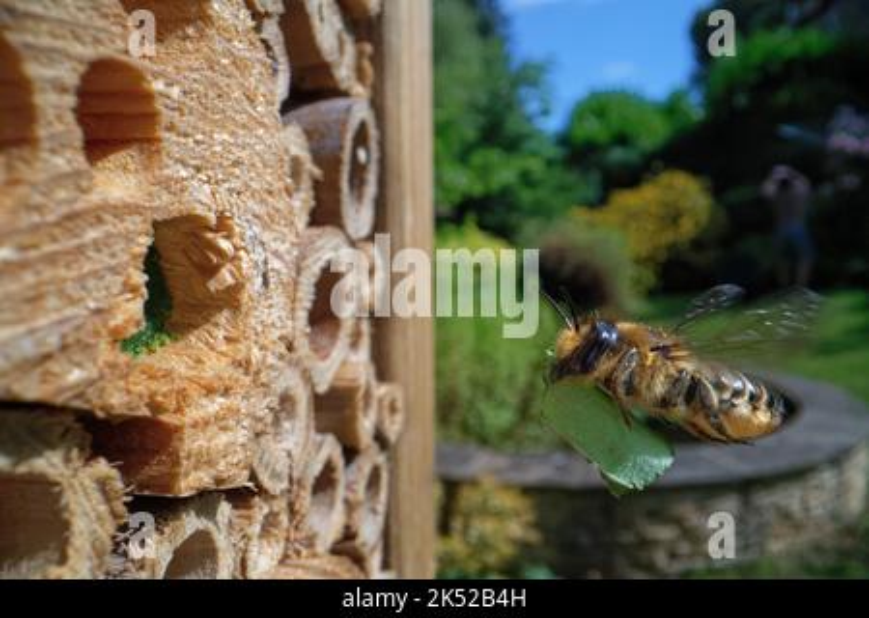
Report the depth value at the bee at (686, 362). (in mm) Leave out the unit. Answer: 88
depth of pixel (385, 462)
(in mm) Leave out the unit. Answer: 129
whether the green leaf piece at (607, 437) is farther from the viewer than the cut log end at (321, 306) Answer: no
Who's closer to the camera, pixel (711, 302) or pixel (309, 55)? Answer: pixel (711, 302)
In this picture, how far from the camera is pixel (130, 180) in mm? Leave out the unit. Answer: 78
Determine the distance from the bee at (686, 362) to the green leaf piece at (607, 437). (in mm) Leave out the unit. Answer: 7
